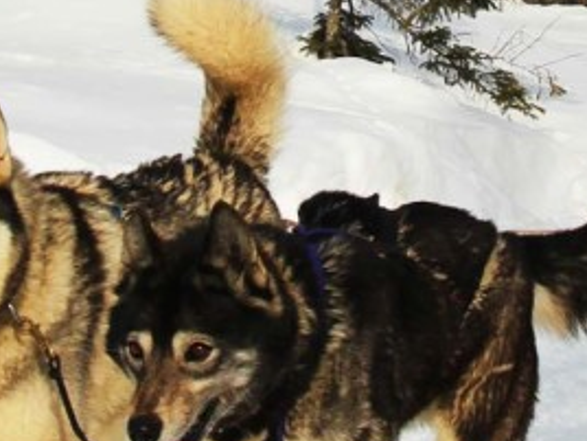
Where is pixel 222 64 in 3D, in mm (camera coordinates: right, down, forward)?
(-212, -466, 4531)

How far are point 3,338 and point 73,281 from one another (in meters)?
0.29

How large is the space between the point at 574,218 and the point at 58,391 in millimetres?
6040

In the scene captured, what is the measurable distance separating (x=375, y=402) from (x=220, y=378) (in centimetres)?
44

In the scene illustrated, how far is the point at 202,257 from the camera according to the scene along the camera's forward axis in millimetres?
3319

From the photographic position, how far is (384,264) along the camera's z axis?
12.3 ft

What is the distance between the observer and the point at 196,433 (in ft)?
10.6

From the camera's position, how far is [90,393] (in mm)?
3773

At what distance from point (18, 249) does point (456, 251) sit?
43.4 inches

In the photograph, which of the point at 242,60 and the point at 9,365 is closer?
the point at 9,365

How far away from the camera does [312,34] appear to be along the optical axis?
38.9 feet

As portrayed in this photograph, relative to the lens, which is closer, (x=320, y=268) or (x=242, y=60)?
(x=320, y=268)

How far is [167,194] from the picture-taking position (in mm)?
4322

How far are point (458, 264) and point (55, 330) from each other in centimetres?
103

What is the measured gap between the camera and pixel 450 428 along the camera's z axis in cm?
385

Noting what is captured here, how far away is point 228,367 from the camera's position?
326 centimetres

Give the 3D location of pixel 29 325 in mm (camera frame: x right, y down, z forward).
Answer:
(-630, 252, 3667)

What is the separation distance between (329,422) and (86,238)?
0.91 meters

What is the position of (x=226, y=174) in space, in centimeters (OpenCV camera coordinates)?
(-20, -14, 450)

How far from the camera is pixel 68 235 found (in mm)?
3896
